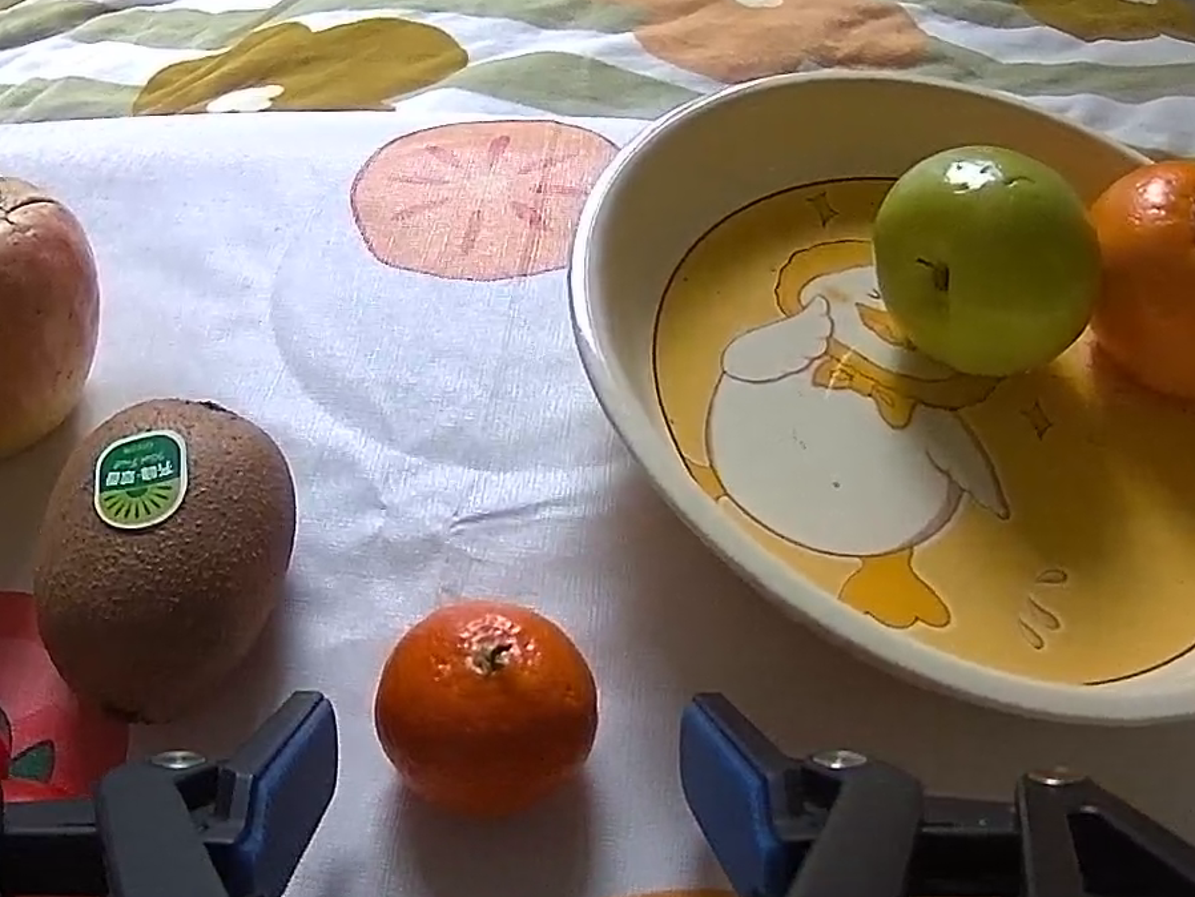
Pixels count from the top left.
### To centre the green apple in a zoomed-in view, which direction should the image itself be dragged, left or right?
left

### To centre the green apple in a zoomed-in view, which direction should the view window pan, right or left?
right

### Which way could the small mandarin near (485, 707) slide in the image and risk hitting the orange near (1194, 281), right or left?
right

